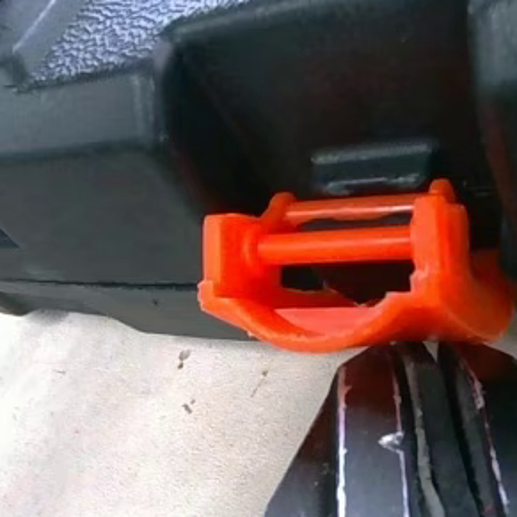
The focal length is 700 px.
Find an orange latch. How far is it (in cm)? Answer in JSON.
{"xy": [457, 297], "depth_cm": 7.1}
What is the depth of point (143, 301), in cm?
11.5
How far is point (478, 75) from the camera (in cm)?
6.3
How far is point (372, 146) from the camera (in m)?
0.081
